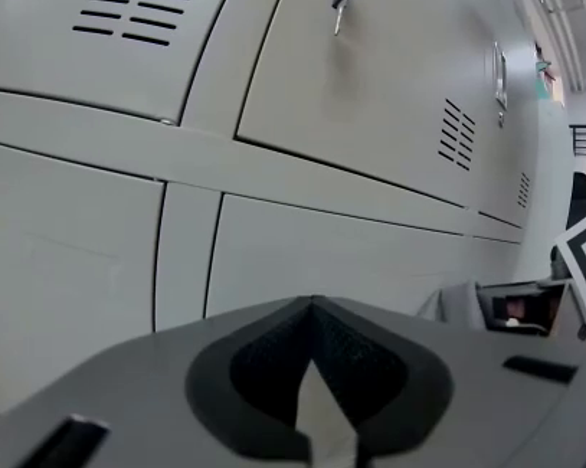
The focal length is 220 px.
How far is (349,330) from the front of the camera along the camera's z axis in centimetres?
8.3

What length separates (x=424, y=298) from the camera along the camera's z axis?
0.21 m

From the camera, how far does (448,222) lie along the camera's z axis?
0.20 m

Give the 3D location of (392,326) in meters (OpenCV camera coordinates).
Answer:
(0.039, 0.038, 0.081)

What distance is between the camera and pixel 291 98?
11.4 cm

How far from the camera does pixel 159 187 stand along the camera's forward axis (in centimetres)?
10.6

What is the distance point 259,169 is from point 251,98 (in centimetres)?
4.1

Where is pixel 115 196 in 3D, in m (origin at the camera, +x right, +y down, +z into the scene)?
(-0.095, -0.016, 0.099)

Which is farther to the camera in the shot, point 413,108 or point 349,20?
point 413,108

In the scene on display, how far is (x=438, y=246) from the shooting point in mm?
201

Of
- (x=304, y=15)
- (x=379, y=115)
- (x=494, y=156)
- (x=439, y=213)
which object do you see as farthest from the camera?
(x=494, y=156)

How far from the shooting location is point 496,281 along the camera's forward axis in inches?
12.01

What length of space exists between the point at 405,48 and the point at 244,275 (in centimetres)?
21.9

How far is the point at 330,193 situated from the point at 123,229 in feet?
0.41

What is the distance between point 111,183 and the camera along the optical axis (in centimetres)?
9.6

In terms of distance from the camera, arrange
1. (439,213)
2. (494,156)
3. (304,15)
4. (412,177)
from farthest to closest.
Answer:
(494,156), (439,213), (412,177), (304,15)

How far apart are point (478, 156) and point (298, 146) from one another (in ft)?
0.77

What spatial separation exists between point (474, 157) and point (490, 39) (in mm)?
207

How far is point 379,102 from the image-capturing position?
0.13m

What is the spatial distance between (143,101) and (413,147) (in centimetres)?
19.4

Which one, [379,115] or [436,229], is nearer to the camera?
[379,115]

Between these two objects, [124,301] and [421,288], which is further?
[421,288]

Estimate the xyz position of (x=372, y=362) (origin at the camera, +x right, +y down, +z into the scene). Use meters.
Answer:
(0.027, 0.047, 0.072)
